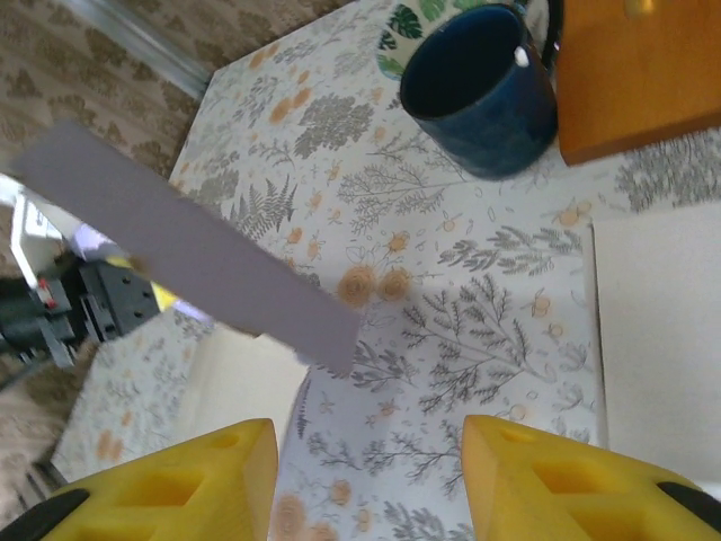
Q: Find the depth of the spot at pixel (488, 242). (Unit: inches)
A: 12.6
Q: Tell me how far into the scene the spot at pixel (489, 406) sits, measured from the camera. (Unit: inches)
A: 10.9
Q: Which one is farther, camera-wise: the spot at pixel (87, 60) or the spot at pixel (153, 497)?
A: spot at pixel (87, 60)
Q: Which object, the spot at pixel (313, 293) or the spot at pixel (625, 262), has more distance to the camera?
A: spot at pixel (625, 262)
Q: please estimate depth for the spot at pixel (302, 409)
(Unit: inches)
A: 14.7
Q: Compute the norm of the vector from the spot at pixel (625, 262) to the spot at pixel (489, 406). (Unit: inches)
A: 4.7
